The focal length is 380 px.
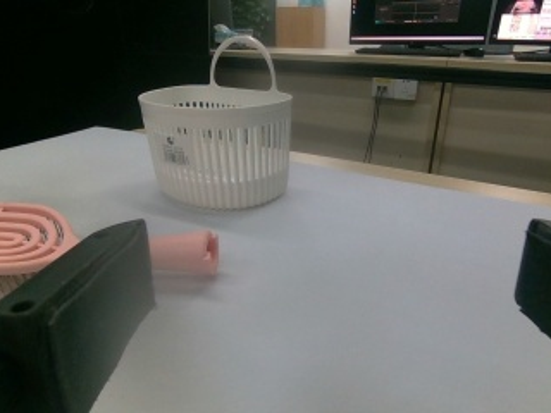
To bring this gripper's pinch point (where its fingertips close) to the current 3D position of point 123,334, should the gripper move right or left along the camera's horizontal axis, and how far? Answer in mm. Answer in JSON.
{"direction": "left", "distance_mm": 46}

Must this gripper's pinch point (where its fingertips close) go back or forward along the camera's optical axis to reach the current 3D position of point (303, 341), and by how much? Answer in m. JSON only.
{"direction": "forward", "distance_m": 0.102}

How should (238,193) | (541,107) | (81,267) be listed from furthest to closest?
(541,107) → (238,193) → (81,267)

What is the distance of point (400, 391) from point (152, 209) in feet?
0.932

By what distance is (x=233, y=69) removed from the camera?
1.659m

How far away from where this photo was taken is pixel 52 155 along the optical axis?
1.793 feet

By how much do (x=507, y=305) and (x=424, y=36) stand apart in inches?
66.10

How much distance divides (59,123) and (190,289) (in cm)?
125.8

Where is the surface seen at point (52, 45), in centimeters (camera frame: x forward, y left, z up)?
(123.7, 71.2, 51.7)

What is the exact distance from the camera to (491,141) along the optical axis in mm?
1346

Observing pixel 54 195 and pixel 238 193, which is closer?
pixel 238 193

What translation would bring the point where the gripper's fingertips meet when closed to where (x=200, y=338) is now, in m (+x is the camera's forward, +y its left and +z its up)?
(0.108, 0.059, -0.070)

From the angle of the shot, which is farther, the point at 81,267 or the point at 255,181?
the point at 255,181

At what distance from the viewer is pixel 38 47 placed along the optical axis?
3.927 ft

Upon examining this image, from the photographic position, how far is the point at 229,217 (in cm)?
35.6

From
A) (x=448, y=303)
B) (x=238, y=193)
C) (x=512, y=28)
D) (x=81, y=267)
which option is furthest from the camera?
(x=512, y=28)

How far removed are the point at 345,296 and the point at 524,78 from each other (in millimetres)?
1304

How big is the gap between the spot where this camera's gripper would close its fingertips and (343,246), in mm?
198

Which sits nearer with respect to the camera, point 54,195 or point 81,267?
point 81,267

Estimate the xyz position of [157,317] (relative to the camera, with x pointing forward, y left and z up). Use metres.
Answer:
(0.237, 0.073, -0.069)

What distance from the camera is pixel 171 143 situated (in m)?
0.350

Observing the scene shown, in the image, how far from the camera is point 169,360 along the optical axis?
20.6 cm

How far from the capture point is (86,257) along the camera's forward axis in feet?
0.228

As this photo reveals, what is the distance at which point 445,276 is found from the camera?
26.3 cm

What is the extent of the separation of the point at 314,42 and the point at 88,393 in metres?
4.566

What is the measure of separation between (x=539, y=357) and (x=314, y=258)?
154mm

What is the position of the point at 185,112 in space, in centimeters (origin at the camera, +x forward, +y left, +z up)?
(32.7, 7.7, 8.1)
